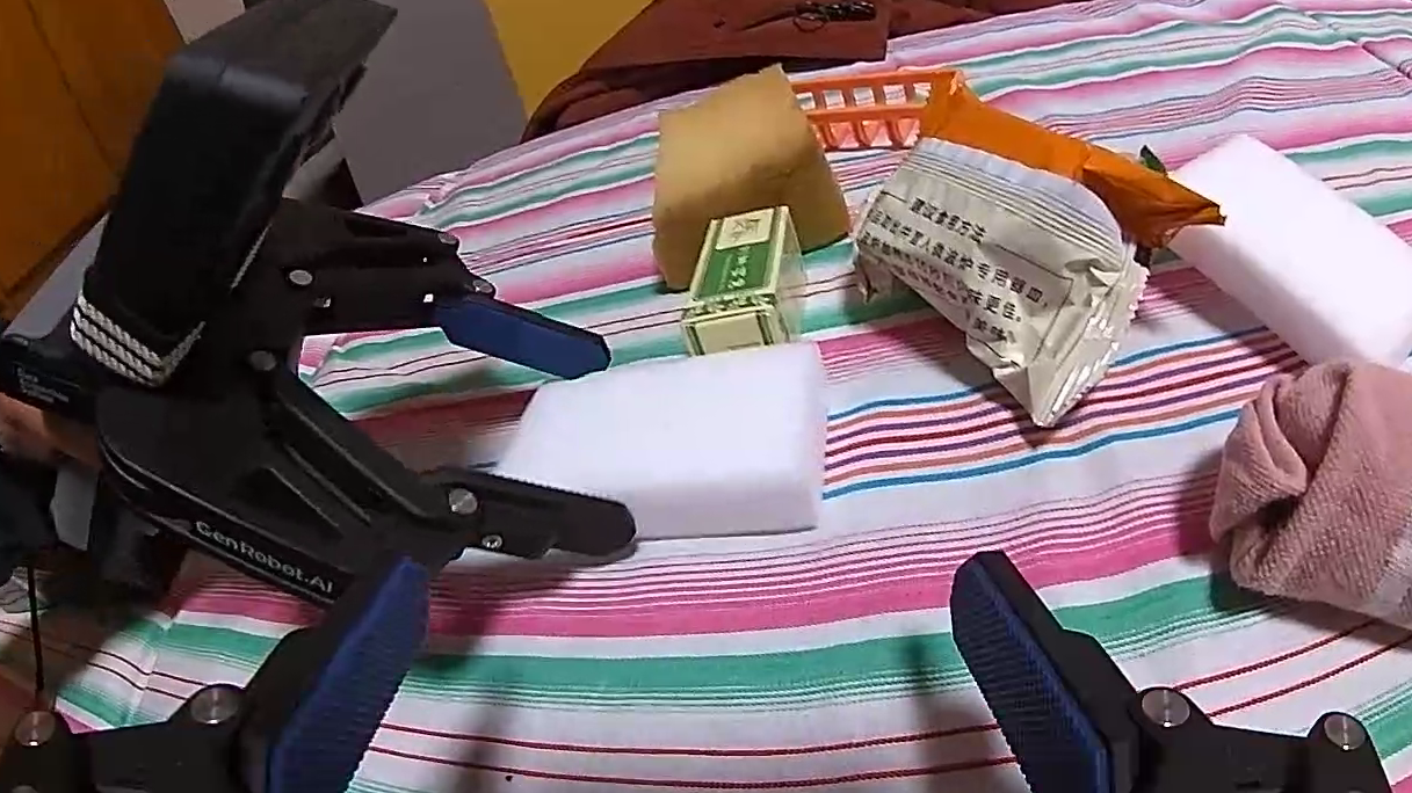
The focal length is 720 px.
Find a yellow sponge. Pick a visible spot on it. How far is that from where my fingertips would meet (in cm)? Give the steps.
Where the fingertips would meet: pixel (692, 548), depth ~ 12.9 cm
Yellow sponge: pixel (738, 150), depth ~ 27.7 cm
Ahead = object depth - fingertip depth = 27.7 - 12.9 = 14.8 cm
Right of the fingertips ~ 2.0 cm
Down from the fingertips ~ -11.7 cm
Distance = sqrt(ahead**2 + right**2 + down**2) = sqrt(14.8**2 + 2.0**2 + (-11.7)**2) = 19.0 cm
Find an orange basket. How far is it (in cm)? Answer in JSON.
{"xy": [874, 108], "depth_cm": 32.8}
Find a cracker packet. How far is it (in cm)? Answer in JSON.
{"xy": [1022, 255], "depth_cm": 17.4}
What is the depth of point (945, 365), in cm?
21.1
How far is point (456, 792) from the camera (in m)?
0.147
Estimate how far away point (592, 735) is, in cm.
15.1
